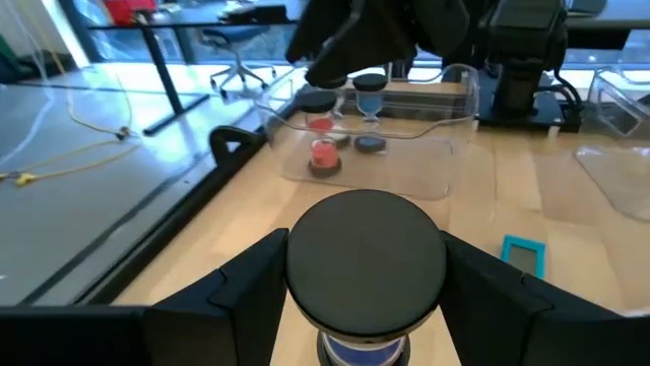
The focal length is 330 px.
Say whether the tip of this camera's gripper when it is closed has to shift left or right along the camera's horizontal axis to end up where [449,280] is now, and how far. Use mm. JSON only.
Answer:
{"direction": "right", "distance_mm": 23}

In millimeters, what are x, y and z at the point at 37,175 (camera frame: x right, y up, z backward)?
(-1971, 75, -2203)

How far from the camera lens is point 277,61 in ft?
11.019

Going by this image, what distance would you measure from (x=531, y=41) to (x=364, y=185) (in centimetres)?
28.3

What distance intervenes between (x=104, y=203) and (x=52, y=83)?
2925 millimetres

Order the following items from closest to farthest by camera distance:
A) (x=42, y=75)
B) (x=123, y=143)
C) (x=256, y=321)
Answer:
(x=256, y=321) → (x=123, y=143) → (x=42, y=75)

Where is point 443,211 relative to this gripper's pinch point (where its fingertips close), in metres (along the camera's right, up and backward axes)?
(0.119, -0.010, -0.258)

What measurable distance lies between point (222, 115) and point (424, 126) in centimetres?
251.9

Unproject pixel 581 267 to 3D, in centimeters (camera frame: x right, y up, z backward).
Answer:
(22.9, -7.4, -29.4)

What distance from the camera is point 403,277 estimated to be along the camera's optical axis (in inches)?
3.49

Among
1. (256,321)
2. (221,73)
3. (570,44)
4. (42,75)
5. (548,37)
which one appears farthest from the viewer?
(42,75)

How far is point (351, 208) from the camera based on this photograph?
101 millimetres

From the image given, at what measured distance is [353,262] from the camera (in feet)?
0.300

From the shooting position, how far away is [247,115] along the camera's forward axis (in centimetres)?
273.4

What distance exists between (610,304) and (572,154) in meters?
0.236

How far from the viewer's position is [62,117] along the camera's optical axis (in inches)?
117.79

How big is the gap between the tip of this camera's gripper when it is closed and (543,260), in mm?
258

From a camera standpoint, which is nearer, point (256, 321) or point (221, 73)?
point (256, 321)

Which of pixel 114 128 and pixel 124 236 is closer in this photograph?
pixel 124 236

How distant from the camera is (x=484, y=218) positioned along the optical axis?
0.355 m

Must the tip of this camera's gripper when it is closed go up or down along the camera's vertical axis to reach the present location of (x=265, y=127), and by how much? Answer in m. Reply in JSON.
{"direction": "up", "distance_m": 0.091}

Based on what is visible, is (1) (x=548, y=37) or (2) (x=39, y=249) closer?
(1) (x=548, y=37)

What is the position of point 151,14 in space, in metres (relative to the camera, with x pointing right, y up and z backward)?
(-1.127, 1.097, -2.081)

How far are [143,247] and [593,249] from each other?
1.464 feet

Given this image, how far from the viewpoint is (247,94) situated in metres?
3.086

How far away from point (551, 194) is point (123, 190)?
2.205 m

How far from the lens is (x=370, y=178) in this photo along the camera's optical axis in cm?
39.7
